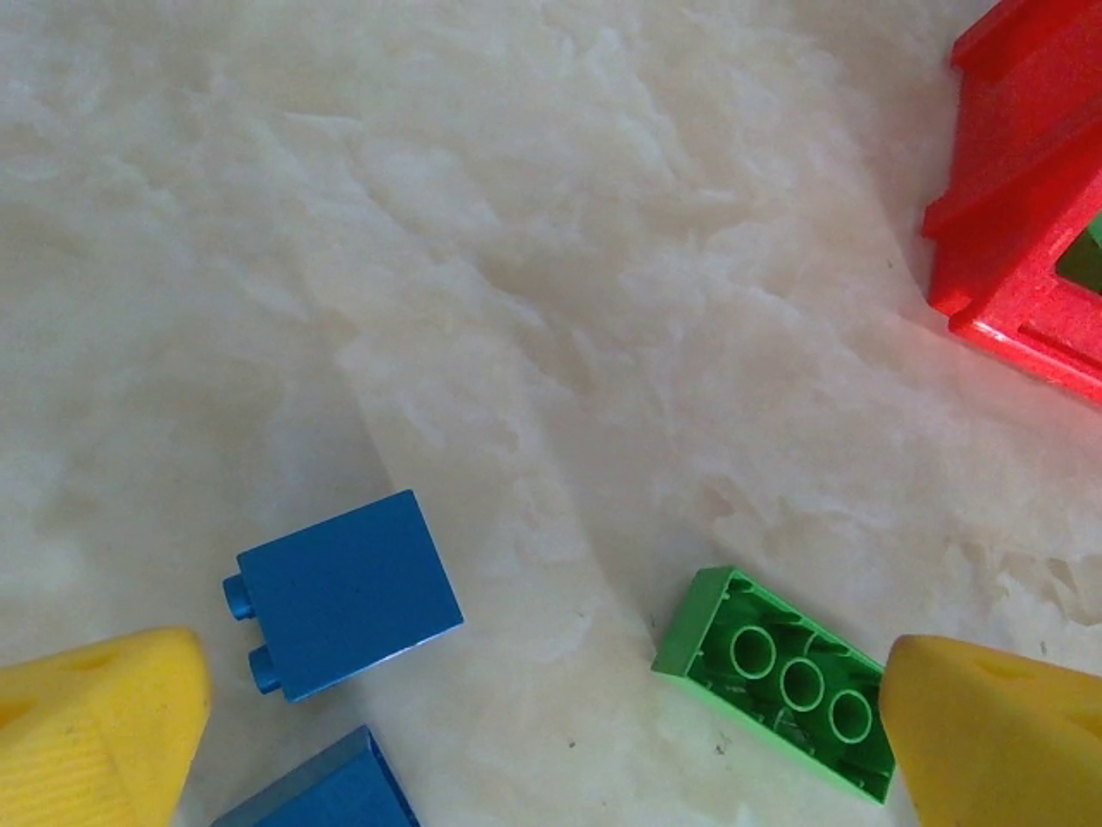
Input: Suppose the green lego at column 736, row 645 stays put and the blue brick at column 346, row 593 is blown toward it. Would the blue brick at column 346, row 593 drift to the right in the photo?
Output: Yes
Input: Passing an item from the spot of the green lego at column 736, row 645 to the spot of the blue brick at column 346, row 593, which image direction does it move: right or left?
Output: Left
